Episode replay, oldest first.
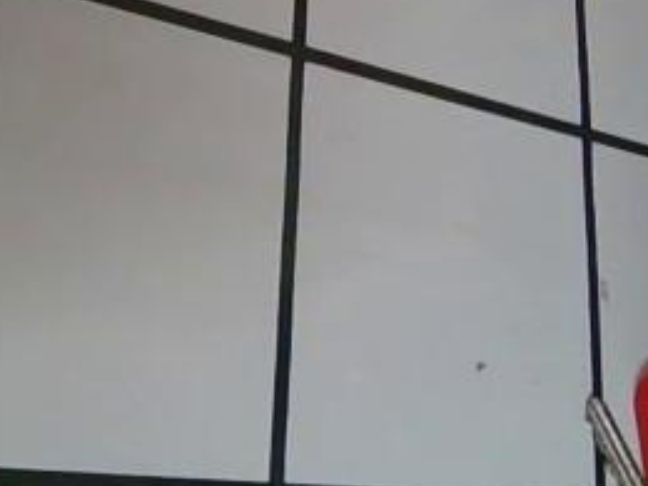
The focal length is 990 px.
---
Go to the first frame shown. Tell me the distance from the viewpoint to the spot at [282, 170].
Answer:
roughly 0.229 metres
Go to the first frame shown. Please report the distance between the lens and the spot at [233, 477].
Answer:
roughly 0.212 metres
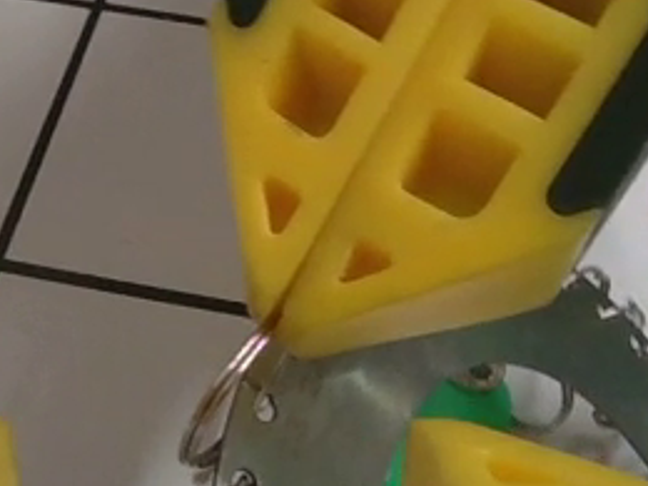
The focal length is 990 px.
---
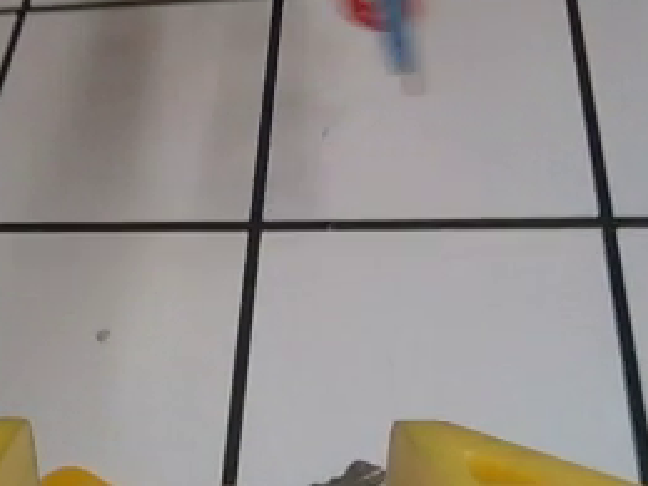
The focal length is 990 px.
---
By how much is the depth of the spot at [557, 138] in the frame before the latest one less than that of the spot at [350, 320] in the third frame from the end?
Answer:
0.127 metres
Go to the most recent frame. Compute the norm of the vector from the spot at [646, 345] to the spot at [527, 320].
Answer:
roughly 0.029 metres
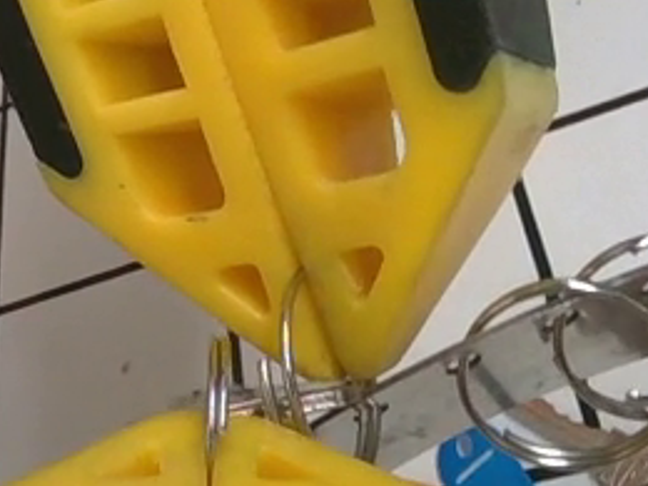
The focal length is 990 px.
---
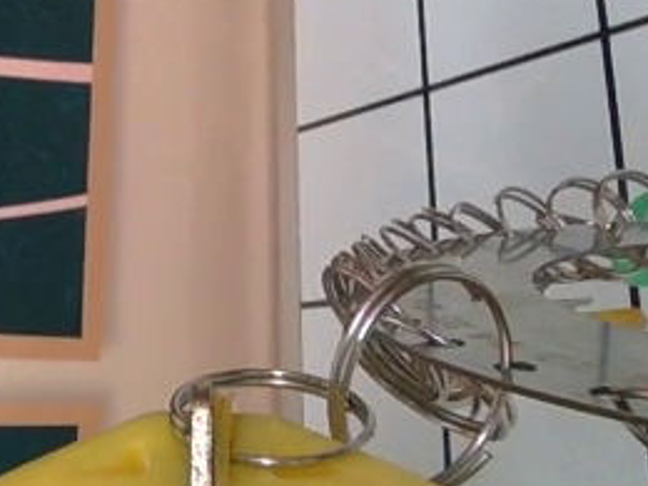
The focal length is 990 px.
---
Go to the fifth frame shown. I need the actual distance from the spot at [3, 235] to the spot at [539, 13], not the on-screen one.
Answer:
roughly 0.281 metres
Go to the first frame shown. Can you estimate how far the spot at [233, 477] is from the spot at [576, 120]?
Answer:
roughly 0.147 metres
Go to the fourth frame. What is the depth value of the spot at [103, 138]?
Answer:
roughly 0.100 metres
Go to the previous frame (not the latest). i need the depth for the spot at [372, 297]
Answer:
roughly 0.102 metres
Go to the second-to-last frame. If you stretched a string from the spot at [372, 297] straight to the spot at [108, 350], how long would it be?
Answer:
roughly 0.258 metres
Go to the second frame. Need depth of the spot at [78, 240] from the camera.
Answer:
roughly 0.244 metres
